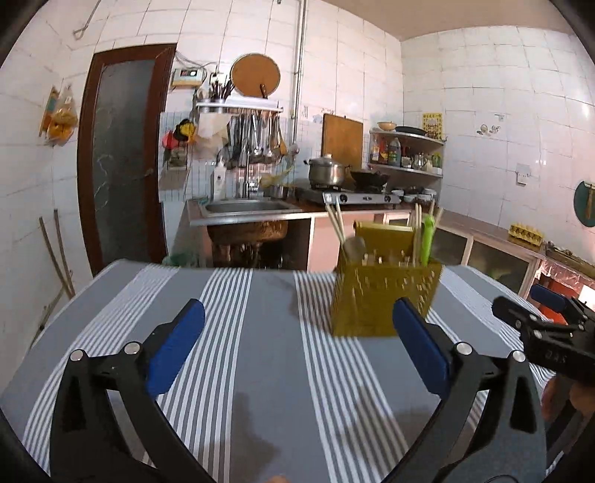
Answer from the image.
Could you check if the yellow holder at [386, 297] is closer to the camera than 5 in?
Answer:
nope
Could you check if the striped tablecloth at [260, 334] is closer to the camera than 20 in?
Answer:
yep
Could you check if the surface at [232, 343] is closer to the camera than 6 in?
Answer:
nope
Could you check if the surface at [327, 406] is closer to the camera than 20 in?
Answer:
yep
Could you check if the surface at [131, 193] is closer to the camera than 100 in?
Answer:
yep
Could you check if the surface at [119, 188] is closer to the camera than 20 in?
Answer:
nope
